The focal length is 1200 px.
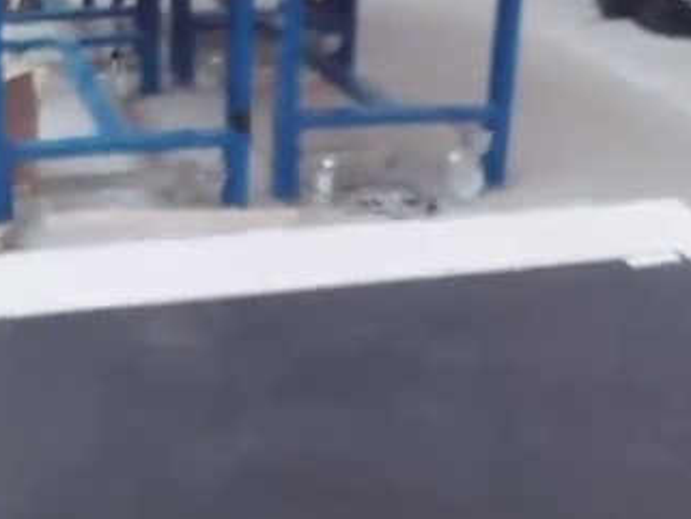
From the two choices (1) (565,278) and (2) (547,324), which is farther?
(1) (565,278)

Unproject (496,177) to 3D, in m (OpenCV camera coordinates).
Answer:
(0.457, -0.250, 3.601)

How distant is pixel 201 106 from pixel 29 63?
63.2cm

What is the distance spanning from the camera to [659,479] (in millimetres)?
780

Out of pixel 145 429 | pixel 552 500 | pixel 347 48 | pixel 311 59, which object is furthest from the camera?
pixel 347 48

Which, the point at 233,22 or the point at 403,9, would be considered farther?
the point at 403,9

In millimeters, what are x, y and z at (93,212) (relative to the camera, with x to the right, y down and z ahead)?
(-634, -121, 2942)

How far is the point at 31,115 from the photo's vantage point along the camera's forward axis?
333.4 cm

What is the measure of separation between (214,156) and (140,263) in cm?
255.9

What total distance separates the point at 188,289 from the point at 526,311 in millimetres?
291

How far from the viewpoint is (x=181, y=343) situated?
923mm

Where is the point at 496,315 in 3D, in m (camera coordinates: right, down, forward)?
(0.128, 0.047, 1.009)

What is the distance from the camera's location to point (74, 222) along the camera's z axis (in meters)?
2.791

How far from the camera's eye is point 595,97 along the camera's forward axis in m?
4.947

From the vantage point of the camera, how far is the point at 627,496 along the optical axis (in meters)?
0.757

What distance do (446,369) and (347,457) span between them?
153mm

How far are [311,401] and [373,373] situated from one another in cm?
6.8

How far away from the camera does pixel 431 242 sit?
1.151 metres

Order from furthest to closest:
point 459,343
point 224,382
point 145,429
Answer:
point 459,343, point 224,382, point 145,429

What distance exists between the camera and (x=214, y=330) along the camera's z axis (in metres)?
0.948

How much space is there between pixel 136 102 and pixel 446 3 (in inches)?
97.34

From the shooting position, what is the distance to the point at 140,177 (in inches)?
133.97

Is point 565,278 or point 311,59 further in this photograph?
point 311,59
